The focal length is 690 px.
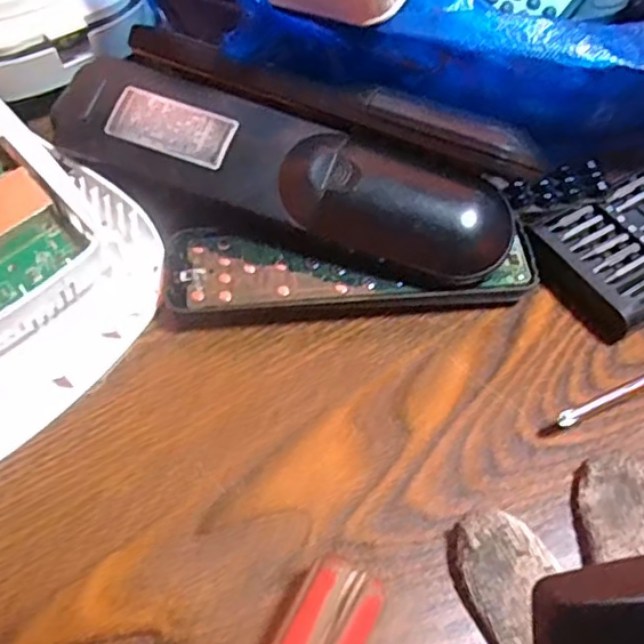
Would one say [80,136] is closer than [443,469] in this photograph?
No

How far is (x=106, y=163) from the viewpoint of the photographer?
0.964 ft

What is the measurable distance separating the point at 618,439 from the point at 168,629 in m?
0.18

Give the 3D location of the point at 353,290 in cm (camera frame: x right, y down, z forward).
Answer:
(1.3, -1.3, 28.7)

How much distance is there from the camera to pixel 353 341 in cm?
28.7

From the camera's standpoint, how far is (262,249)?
0.30m

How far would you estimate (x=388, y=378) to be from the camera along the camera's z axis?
0.914ft

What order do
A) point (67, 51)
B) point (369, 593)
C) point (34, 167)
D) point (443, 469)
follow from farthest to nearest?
point (67, 51) > point (34, 167) > point (443, 469) > point (369, 593)

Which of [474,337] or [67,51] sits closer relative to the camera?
[474,337]

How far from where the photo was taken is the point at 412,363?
283 mm

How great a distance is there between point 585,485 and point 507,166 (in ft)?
0.43

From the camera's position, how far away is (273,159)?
28.9 centimetres

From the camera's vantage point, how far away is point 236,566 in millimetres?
236

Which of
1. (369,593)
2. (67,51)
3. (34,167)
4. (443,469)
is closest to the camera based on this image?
(369,593)

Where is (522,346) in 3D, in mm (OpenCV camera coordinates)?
(84, 10, 288)

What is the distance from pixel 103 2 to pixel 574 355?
11.18 inches

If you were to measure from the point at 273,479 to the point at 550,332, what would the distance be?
0.435 ft

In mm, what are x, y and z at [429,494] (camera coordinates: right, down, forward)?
(40, 63, 251)

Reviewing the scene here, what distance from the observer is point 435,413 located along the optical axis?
0.882ft

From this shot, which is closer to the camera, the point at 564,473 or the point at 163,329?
the point at 564,473

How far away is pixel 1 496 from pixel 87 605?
5.3 cm

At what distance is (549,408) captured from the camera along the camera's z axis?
0.892 ft

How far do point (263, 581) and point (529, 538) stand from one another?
9.2 cm
